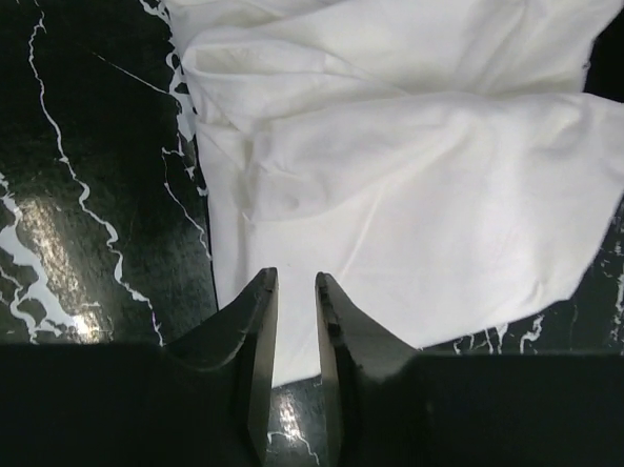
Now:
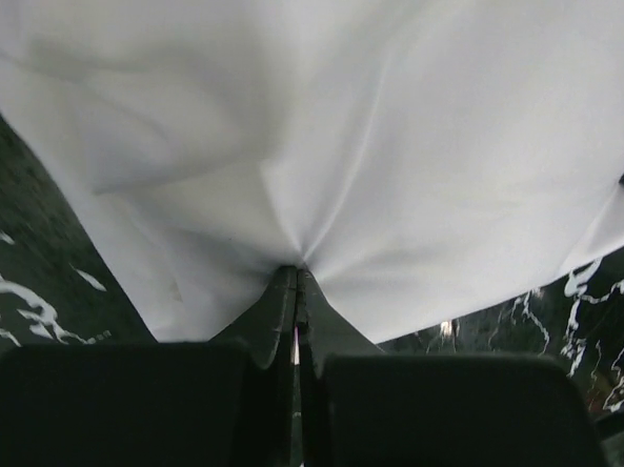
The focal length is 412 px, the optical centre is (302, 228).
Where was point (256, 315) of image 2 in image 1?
on the gripper
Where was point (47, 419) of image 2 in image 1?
on the gripper
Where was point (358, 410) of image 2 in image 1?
on the gripper
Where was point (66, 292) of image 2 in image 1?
moved
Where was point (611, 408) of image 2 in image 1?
out of view
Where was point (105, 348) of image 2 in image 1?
on the gripper
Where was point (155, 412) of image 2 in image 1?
on the gripper
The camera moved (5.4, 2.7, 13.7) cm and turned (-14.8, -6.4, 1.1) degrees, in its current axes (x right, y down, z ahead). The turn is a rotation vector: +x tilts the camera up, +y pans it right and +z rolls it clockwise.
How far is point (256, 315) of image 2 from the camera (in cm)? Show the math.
Match in image 1: it moves with the camera, so can't triangulate
Depth by eye ~ 10.0 cm
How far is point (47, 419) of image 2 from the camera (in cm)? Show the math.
Match in image 1: it moves with the camera, so can't triangulate
Depth by eye ~ 3.0 cm
